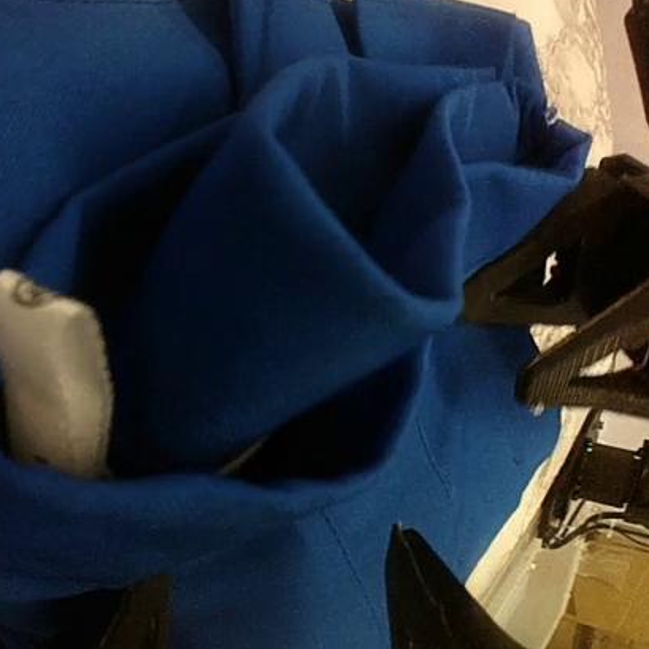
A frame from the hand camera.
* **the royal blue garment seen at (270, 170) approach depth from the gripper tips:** 10 millimeters
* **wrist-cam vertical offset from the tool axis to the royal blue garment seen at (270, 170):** 70 millimeters up
